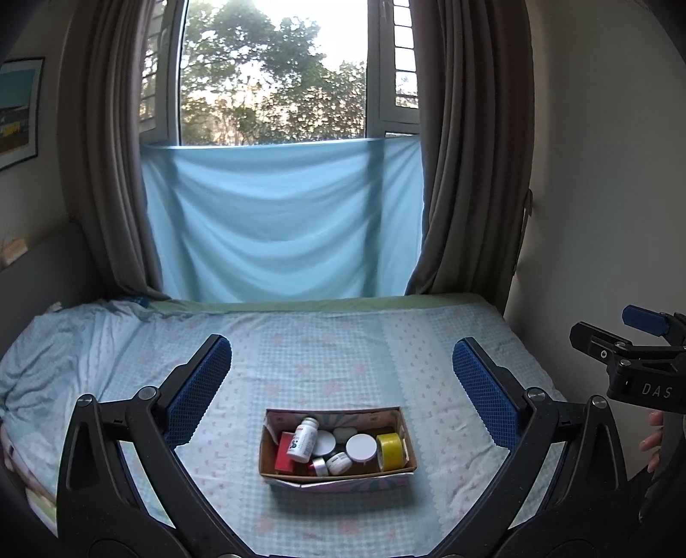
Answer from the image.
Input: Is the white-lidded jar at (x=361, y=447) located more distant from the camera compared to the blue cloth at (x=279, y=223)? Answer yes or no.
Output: no
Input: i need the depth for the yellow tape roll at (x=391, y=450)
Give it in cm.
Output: 43.2
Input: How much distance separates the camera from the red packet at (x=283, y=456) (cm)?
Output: 45.0
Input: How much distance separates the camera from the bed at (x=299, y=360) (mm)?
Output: 762
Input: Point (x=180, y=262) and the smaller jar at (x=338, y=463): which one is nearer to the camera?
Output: smaller jar at (x=338, y=463)
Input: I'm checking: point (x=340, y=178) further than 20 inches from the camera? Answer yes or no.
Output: yes
